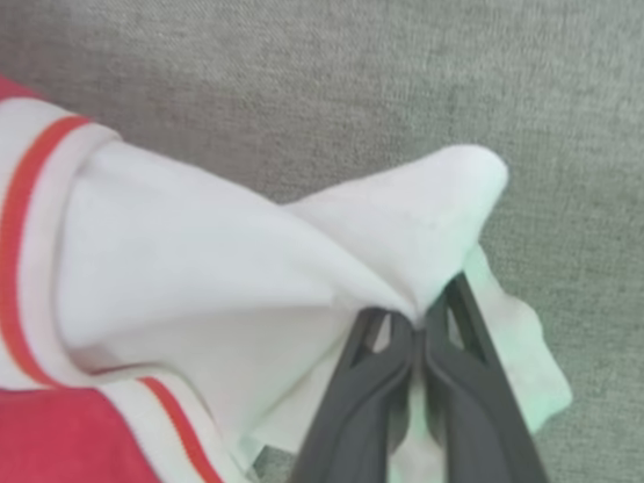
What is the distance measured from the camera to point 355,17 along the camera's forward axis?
0.492ft

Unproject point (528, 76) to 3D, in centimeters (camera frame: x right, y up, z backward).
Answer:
(5.6, 4.5, -14.8)

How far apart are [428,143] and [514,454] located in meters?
0.099

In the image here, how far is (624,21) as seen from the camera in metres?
0.145

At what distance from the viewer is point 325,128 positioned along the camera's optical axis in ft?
0.498

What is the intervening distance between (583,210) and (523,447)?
3.96 inches

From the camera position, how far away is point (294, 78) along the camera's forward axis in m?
0.152

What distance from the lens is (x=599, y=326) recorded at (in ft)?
0.493

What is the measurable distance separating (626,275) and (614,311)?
0.033 feet

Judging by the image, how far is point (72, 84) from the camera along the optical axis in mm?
157

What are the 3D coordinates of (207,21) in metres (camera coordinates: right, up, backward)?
(-0.030, 0.058, -0.153)

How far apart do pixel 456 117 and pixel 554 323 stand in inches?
2.39

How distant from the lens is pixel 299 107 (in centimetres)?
15.2

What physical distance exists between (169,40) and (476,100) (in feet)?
0.272

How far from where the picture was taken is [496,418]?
68 mm

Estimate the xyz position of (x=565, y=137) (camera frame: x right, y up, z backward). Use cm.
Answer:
(6.6, 2.8, -14.8)

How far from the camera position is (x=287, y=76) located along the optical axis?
152 mm

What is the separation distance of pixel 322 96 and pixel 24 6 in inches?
3.24
